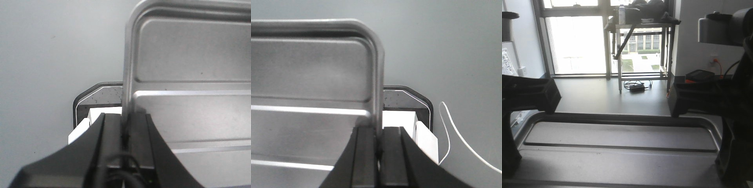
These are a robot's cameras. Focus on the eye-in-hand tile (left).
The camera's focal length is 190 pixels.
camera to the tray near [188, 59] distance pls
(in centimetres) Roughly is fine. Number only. 12
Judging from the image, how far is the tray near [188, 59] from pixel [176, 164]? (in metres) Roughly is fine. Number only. 0.07
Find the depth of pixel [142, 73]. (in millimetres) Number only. 124
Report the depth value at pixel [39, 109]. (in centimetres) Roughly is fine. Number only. 93
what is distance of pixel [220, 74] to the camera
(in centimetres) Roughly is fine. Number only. 13
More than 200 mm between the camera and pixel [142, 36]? No
